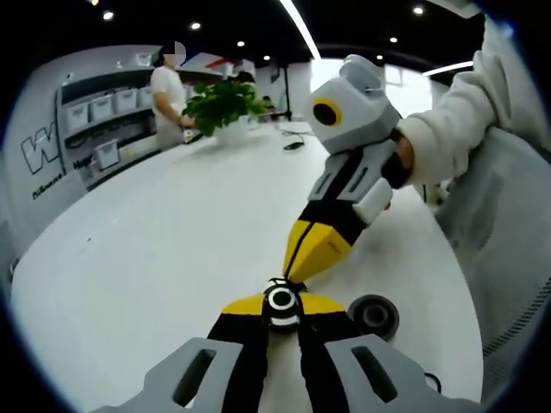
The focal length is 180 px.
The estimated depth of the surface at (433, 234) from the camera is 0.19 m.
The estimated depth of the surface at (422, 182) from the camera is 0.16 m.
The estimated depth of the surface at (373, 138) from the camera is 0.13 m.
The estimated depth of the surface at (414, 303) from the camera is 0.11 m.
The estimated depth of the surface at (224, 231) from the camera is 0.23 m.
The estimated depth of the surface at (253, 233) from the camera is 0.22 m.
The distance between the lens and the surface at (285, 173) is 0.39 m.
